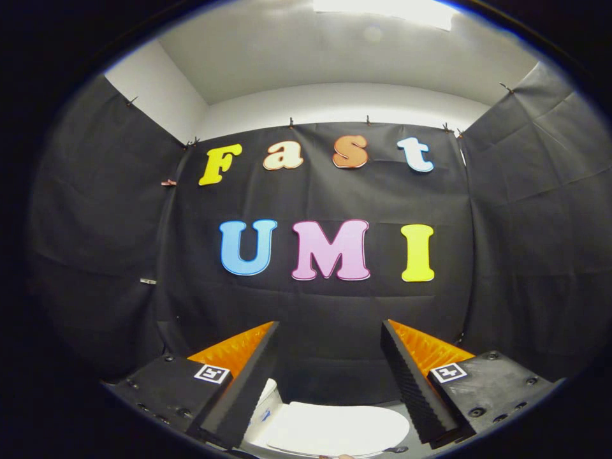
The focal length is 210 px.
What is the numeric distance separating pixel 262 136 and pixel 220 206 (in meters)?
0.637

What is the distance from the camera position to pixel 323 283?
2.867 feet

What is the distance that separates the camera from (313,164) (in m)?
1.125

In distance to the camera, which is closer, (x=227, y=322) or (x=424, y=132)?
(x=227, y=322)

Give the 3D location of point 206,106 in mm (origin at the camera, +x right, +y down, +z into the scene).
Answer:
(-1386, -1848, 2043)

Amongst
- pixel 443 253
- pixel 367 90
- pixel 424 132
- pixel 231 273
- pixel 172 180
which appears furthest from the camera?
pixel 367 90

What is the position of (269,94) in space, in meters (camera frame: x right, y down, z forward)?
(-0.502, -1.817, 1.948)

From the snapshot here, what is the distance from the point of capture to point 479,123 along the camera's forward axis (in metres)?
0.785

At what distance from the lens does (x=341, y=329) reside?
79.3cm

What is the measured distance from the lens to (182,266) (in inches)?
41.97

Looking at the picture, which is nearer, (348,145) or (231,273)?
(231,273)

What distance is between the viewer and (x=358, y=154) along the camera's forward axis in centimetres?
110.6

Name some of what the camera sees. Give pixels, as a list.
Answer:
- toilet lid [338,430]
- bright light panel [383,11]
- small square marker [212,373]

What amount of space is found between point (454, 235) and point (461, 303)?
1.278ft

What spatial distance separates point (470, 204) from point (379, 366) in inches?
41.74

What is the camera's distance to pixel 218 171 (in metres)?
1.247

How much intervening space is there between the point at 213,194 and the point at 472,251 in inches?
58.48

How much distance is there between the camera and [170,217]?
1.203 meters
